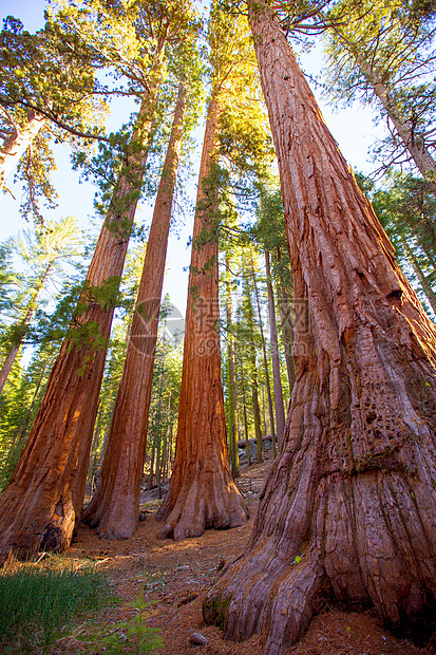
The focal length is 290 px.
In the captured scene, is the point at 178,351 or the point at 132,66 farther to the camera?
the point at 178,351

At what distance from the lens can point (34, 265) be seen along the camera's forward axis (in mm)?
17875

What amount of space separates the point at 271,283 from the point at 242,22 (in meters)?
9.63

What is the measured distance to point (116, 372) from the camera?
18.4m

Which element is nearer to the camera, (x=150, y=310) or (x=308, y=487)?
(x=308, y=487)

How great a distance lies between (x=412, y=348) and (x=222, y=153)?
983 cm

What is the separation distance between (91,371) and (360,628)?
5.56 metres

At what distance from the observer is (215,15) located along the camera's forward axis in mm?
8352

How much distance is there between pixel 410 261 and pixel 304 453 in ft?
60.2

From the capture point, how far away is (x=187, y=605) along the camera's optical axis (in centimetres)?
230

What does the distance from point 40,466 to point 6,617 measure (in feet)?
12.3

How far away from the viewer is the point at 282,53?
4309 mm

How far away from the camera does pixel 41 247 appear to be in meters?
17.9

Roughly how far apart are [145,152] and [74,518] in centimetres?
857

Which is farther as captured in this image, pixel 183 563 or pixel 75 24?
pixel 75 24

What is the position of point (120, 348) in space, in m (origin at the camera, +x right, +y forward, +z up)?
(-6.39, 18.78, -1.35)

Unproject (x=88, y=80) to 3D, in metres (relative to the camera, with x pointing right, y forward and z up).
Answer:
(-3.41, 7.49, 6.47)

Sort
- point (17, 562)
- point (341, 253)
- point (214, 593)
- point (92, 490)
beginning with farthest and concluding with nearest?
point (92, 490)
point (17, 562)
point (341, 253)
point (214, 593)

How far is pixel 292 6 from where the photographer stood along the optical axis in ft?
18.0

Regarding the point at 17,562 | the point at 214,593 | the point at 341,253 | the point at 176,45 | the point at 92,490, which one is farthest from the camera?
the point at 92,490

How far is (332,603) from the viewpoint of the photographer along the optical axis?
1.48 meters

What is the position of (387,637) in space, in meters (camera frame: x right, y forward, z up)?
(0.75, 1.26, -1.37)

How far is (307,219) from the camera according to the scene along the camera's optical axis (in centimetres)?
279
